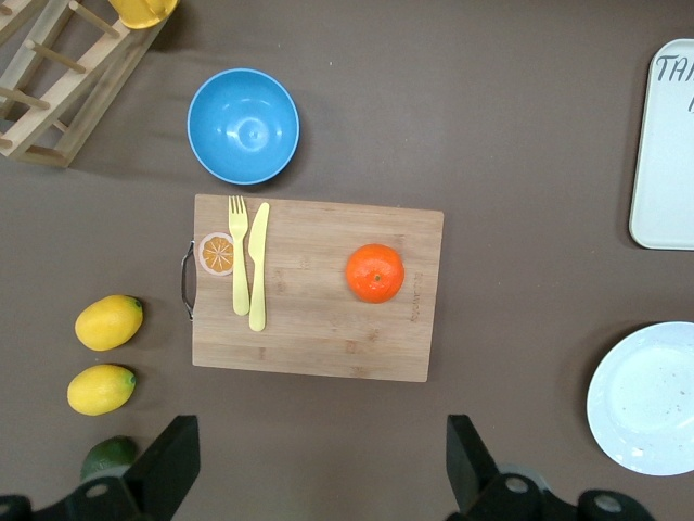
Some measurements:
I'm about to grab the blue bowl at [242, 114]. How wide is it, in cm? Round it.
Around 13cm
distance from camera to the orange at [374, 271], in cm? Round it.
Around 51cm
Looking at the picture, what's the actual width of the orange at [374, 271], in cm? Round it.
Around 7cm
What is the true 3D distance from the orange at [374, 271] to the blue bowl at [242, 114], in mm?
Around 265mm
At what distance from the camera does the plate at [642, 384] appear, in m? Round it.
Around 0.59m
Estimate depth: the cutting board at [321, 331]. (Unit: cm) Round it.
Around 58cm
